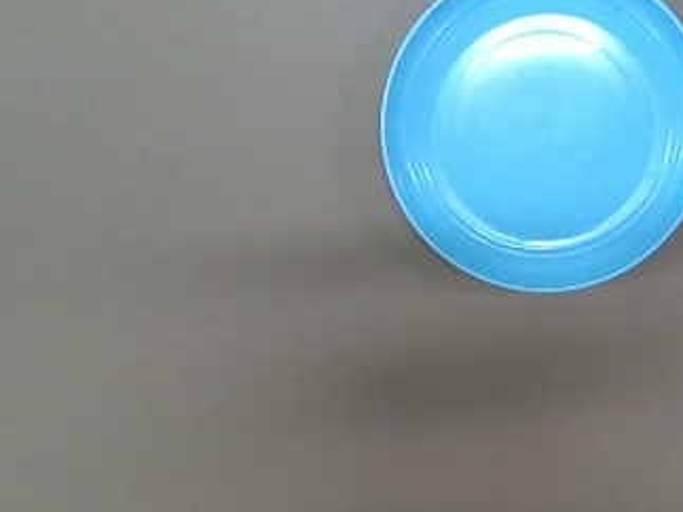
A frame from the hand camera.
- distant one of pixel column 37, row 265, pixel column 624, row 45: pixel column 37, row 265
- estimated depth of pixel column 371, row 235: 20.9 inches
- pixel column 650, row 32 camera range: 18.3 inches
